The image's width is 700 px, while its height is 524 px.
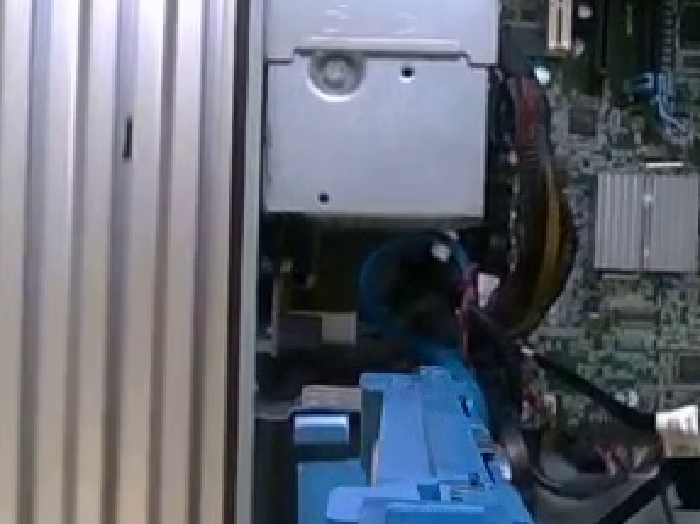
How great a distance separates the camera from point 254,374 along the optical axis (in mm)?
292

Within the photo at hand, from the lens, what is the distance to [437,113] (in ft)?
0.90

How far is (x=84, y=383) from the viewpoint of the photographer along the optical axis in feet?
1.45

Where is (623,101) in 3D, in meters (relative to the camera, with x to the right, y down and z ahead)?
(0.117, -0.069, 0.417)

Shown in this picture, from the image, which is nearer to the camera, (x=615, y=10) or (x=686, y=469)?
(x=686, y=469)

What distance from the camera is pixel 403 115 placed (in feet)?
0.90

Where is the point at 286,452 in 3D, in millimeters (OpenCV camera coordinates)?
(-19, 58, 289)

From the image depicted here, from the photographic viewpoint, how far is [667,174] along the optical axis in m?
0.42

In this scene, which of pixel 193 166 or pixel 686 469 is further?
pixel 193 166

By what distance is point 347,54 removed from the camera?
0.28 metres

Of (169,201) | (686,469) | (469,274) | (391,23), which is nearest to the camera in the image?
(686,469)

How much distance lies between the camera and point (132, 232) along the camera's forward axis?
1.457ft

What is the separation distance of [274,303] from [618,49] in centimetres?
21.1

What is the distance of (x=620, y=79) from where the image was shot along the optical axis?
1.370ft

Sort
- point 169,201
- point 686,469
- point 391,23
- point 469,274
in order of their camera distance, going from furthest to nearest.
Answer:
point 169,201 > point 469,274 > point 391,23 > point 686,469

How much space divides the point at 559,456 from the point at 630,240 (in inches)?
3.92

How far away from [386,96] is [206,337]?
0.20 m

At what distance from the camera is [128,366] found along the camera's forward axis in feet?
1.45

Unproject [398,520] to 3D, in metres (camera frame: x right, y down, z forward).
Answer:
(0.006, 0.033, 0.120)

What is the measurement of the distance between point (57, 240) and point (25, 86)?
2.82 inches

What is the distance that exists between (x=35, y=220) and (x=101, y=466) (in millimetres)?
117

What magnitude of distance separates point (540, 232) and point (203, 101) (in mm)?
179

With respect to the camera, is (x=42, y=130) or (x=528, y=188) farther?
(x=42, y=130)
